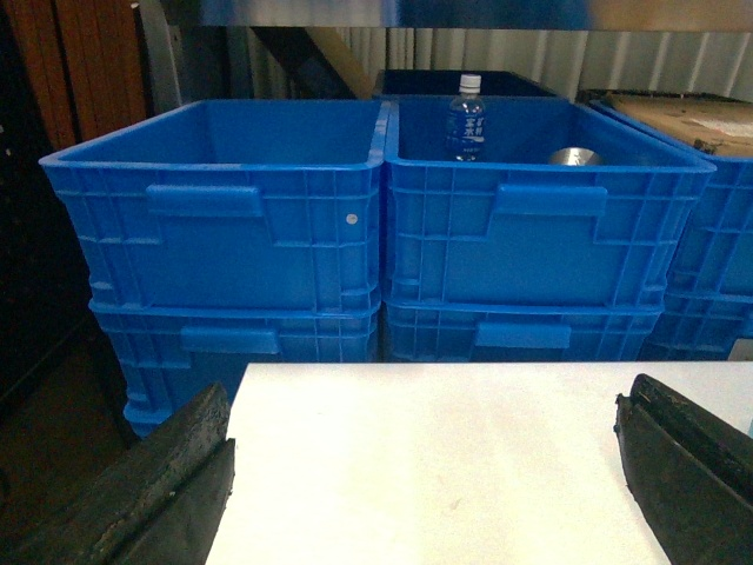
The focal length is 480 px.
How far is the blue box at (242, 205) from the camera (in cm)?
45.5
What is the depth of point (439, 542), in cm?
33.5
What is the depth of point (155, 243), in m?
0.45
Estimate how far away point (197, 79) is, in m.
0.78
